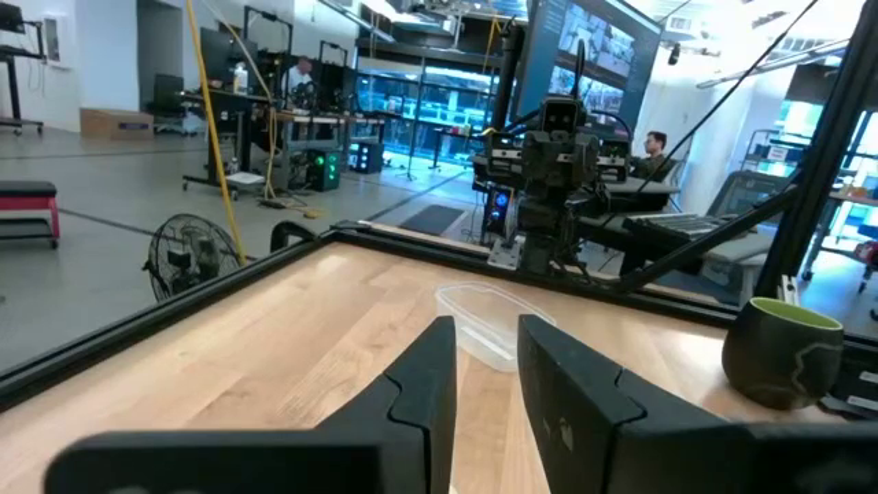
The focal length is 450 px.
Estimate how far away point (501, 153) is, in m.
0.595
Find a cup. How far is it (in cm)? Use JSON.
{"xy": [782, 349], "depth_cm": 46.9}
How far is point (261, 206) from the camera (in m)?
4.418
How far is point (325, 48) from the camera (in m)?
5.611
